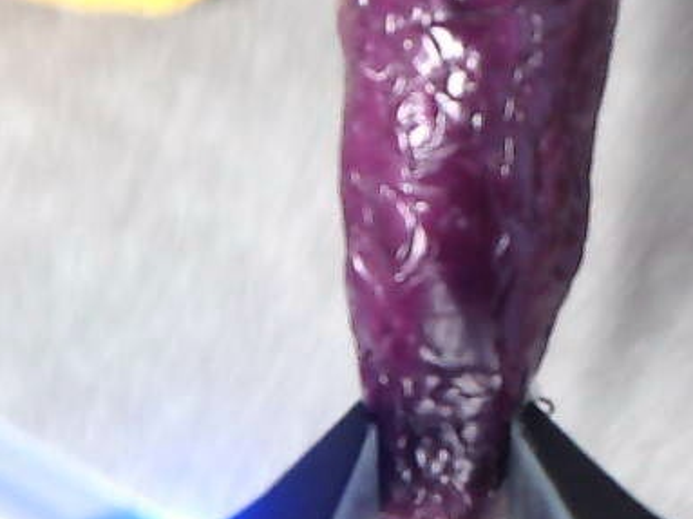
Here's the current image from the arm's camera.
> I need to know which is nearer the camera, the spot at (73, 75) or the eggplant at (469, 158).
The eggplant at (469, 158).
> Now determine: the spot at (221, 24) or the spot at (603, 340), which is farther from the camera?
The spot at (221, 24).
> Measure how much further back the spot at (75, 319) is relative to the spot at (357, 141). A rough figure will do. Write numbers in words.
Seventeen centimetres.
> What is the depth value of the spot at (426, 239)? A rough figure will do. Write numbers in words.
Ten centimetres.
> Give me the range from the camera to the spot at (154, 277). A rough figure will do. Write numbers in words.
Twenty-six centimetres.
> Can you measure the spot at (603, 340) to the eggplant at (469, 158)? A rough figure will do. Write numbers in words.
Thirteen centimetres.
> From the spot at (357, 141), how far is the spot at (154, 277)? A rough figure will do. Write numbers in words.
Seventeen centimetres.
